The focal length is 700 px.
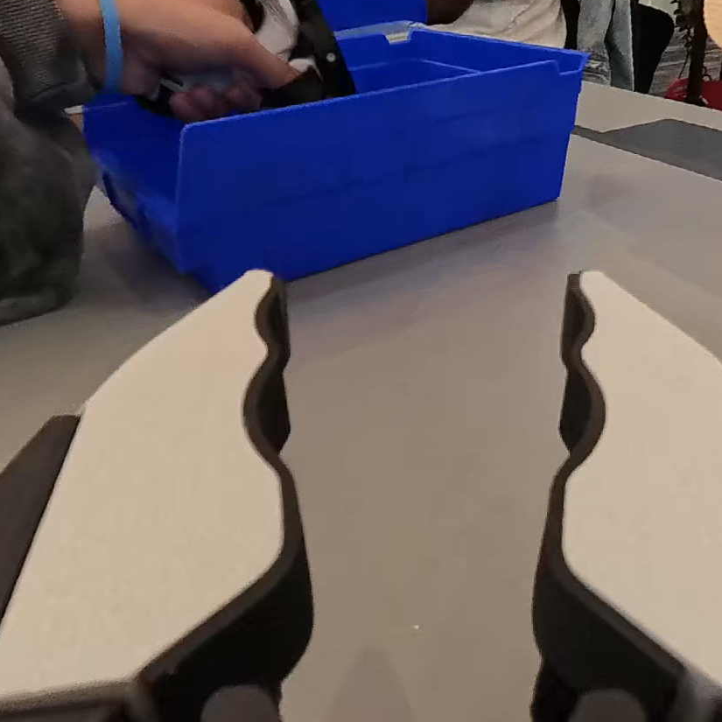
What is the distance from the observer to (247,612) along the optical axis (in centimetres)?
7.0

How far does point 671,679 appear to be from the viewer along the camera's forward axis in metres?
0.062

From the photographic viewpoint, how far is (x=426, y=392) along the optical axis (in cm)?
31.5

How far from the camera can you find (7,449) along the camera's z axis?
309 millimetres

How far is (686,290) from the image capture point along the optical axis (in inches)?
14.63

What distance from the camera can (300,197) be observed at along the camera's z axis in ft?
1.289

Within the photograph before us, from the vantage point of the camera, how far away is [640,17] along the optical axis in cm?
261.4

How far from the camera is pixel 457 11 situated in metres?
1.251

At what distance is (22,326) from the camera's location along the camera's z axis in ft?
1.324
